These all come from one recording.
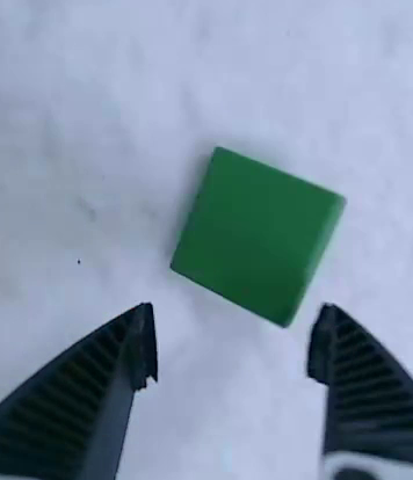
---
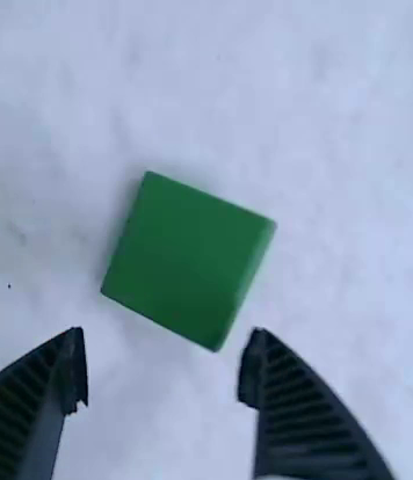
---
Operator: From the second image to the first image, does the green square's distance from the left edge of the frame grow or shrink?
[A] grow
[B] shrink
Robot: A
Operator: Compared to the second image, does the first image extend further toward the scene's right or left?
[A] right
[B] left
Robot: B
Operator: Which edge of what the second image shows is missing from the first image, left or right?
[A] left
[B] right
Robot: B
